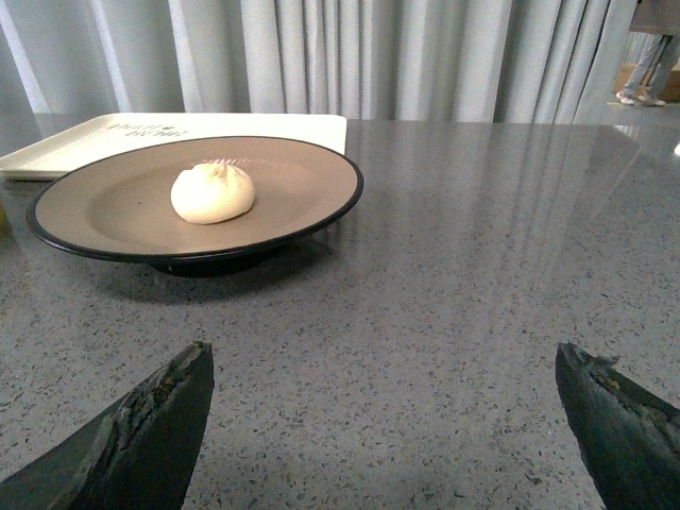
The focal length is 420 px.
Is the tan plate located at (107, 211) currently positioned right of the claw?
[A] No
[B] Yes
A
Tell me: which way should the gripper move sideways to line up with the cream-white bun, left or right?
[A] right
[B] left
B
